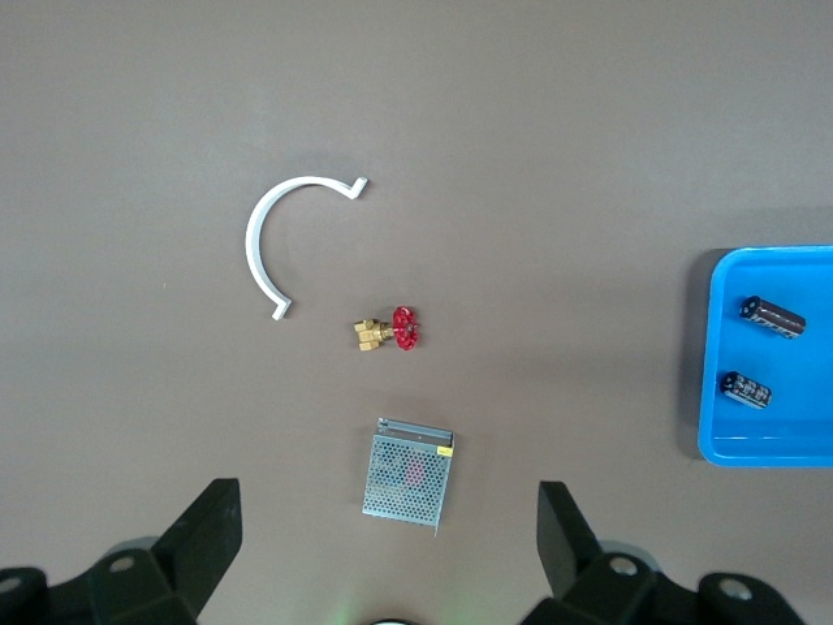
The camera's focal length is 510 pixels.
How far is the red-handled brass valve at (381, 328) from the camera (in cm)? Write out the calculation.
True size ≈ 7.5 cm
Edge pixels: (355, 329), (418, 327)
Apparent size = √((418 - 355)² + (329 - 327)²) = 63 px
Distance = focal length · true size / apparent size = 510 · 7.5 / 63 = 60.7 cm
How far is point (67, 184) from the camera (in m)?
0.62
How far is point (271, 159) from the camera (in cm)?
60.0
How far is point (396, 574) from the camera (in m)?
0.69
